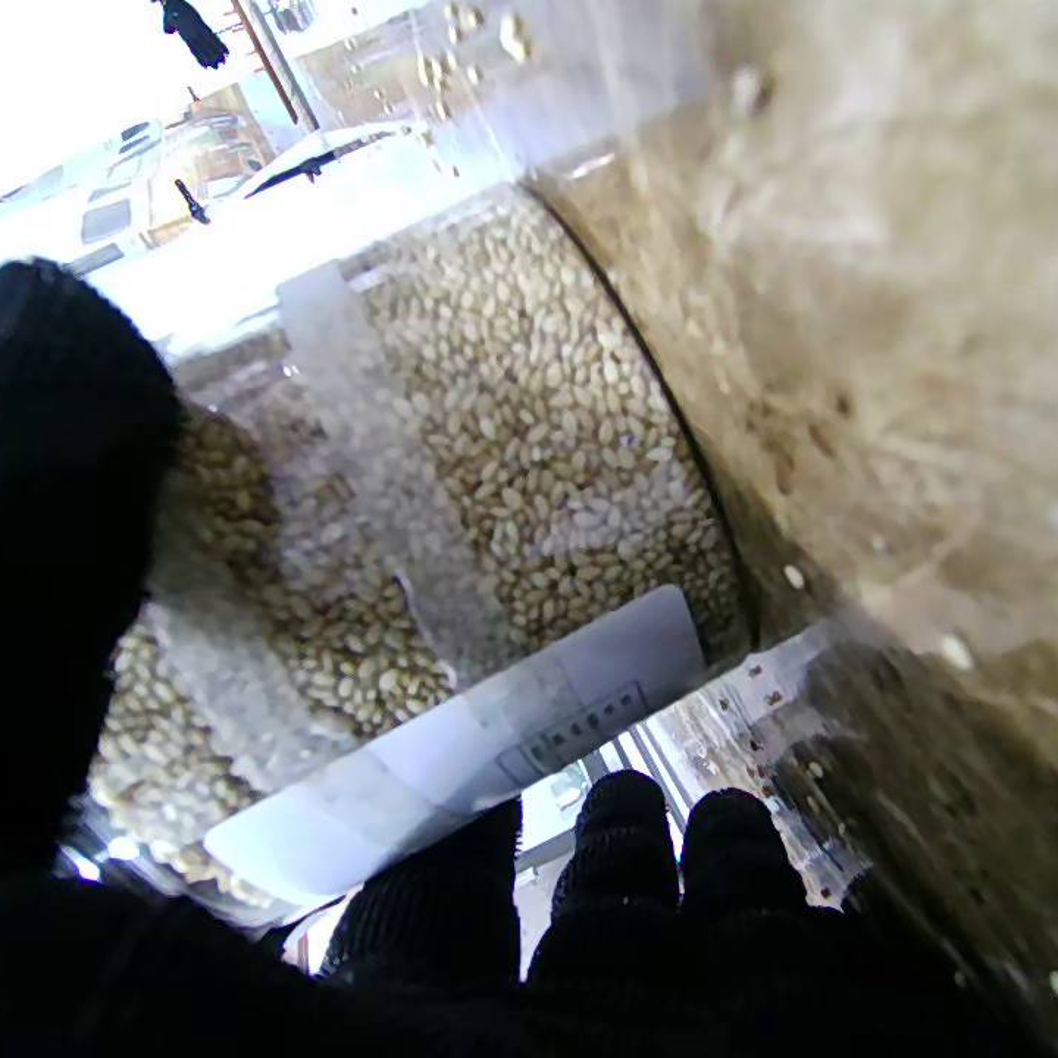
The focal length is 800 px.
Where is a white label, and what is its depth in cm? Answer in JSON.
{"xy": [465, 750], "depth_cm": 9.0}
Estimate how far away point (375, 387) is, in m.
0.09
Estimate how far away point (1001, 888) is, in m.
0.07
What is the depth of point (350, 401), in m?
0.09
